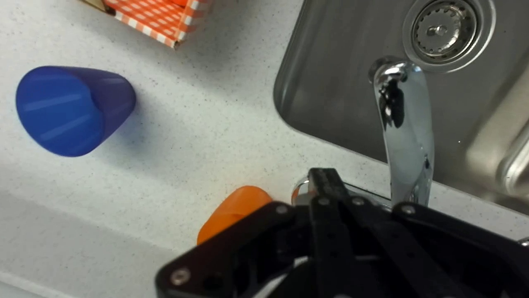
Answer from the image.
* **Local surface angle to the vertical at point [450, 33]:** 87°
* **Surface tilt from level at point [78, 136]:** 59°
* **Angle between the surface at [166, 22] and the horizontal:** 75°
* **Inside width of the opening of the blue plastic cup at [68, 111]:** 2.8 inches
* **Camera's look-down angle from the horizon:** 69°
